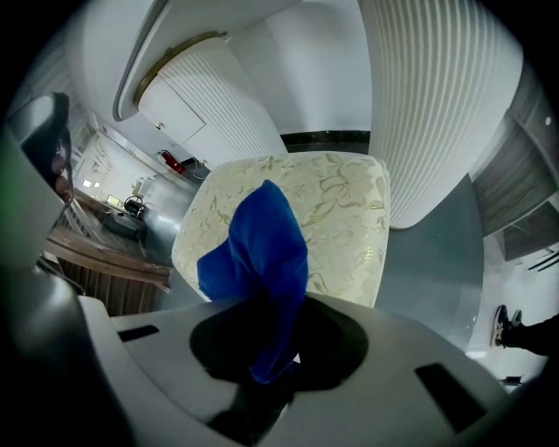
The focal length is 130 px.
- So how far away from us is the cloth at (258, 253) in this picture (mm)? No need to be exact. Return JSON.
- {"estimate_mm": 107}
- the depth at the seat at (341, 218) (mm)? No need to be exact. Return JSON.
- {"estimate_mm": 118}
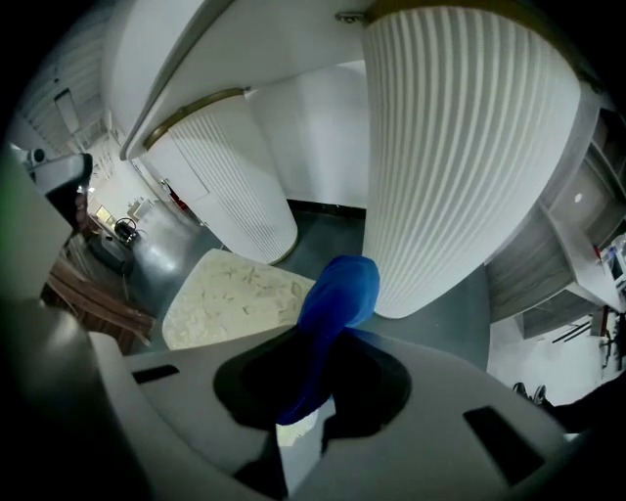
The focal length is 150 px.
- So how far away from us is the seat at (229, 293) in this picture (mm)? No need to be exact. Return JSON.
- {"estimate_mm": 235}
- the depth at the point at (184, 254) (mm)? No need to be exact. Return JSON.
- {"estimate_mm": 1036}
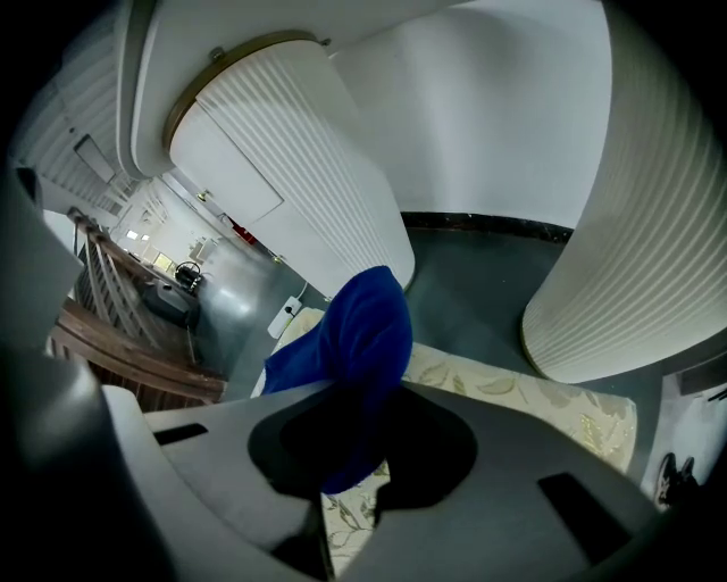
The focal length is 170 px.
- So how far away from us is the point at (504, 399) in this picture (mm)? No need to be exact. Return JSON.
- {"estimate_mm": 75}
- the depth at the point at (385, 344) (mm)? No need to be exact. Return JSON.
- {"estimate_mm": 99}
